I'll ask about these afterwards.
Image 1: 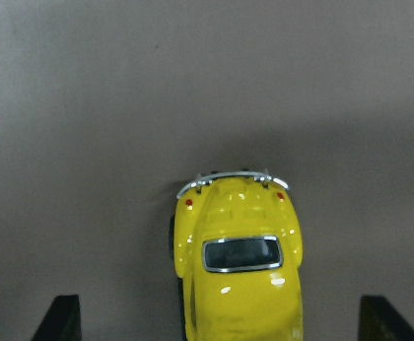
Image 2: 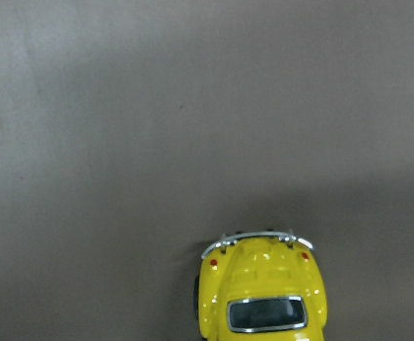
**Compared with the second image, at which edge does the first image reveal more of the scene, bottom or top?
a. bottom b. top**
a. bottom

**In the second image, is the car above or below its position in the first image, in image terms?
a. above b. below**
b. below

